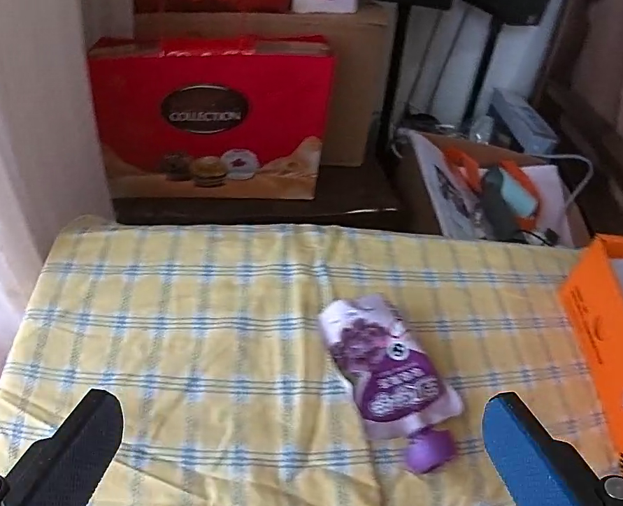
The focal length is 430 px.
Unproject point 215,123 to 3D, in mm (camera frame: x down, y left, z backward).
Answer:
(-172, 126, -544)

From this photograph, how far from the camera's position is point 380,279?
32.8 cm

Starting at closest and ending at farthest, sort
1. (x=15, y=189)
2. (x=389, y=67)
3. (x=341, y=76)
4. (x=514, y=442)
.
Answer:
(x=514, y=442), (x=15, y=189), (x=341, y=76), (x=389, y=67)

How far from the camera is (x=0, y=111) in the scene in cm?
25.0

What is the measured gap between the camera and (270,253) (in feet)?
1.087

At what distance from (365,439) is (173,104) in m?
0.458

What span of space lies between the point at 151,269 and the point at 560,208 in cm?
74.4

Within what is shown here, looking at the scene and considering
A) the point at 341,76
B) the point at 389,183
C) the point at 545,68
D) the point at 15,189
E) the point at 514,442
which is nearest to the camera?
the point at 514,442

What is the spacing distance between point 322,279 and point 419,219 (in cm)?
40.2

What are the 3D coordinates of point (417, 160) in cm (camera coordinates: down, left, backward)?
(-14.8, -16.9, -66.5)

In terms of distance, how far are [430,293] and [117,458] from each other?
24.9 centimetres

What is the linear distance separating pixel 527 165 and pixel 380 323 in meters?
0.672

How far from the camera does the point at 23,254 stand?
294mm

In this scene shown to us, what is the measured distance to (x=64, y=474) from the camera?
0.228 feet

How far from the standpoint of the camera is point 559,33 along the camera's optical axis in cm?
83.6

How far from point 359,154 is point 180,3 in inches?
14.99

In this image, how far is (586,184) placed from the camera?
0.723 m

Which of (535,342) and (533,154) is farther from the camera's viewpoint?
(533,154)

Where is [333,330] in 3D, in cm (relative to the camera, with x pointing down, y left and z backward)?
(4.7, -1.3, -26.4)

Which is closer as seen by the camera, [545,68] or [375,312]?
[375,312]

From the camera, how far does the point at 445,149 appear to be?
28.94 inches

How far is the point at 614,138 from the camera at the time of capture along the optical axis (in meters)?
0.706

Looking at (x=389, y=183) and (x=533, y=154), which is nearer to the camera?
(x=389, y=183)
